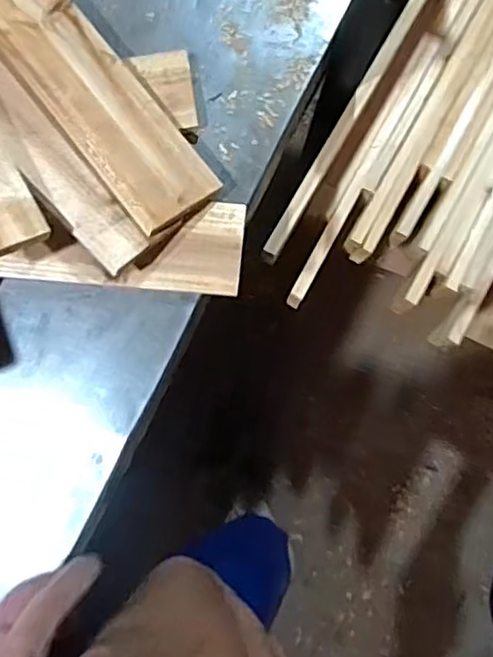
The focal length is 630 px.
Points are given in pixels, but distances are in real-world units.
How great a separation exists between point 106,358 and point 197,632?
0.991 ft

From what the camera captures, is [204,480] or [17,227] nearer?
[17,227]

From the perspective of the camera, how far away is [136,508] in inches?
49.79

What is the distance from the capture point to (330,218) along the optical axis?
2.337ft

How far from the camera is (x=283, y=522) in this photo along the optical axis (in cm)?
124.0

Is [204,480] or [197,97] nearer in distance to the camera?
[197,97]

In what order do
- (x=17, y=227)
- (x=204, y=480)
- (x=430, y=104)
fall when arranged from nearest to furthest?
(x=17, y=227) → (x=430, y=104) → (x=204, y=480)

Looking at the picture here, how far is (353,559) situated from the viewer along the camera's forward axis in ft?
4.059

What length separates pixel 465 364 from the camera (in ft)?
3.965

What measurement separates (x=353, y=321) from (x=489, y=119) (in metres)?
0.583

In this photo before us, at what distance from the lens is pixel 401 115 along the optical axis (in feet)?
2.347

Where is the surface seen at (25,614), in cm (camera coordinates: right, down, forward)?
(-13.8, 17.2, 45.7)

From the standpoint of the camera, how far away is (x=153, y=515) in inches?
49.97

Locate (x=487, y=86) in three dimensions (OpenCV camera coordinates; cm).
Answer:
(29.8, -29.7, 71.2)

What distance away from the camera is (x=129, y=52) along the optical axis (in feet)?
1.841

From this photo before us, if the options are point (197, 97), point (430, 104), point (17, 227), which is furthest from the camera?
point (430, 104)

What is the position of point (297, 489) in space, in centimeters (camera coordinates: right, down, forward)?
(9.8, 27.8, 124.8)

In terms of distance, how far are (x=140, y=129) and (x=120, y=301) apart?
15.1cm

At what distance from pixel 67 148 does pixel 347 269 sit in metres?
0.794

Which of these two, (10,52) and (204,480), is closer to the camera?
(10,52)

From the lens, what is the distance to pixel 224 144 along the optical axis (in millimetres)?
561

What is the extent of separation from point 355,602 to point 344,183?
2.684ft

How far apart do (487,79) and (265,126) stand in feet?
1.115
